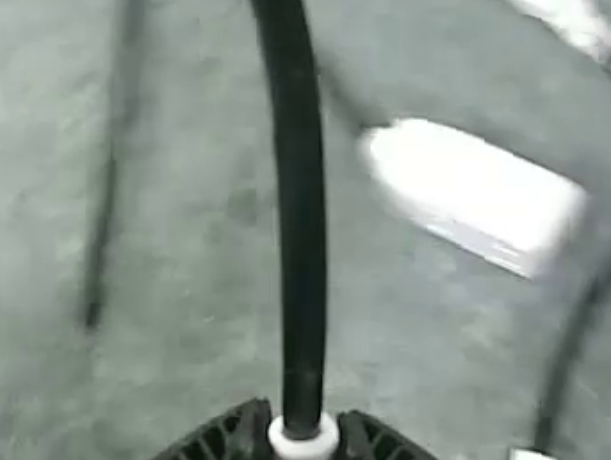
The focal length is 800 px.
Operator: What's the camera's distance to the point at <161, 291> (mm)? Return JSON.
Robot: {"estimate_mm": 246}
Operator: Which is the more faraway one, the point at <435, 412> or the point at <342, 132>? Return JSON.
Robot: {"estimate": "point at <342, 132>"}
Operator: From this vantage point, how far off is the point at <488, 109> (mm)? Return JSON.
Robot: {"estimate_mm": 240}
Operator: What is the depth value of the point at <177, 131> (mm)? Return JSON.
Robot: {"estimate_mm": 262}
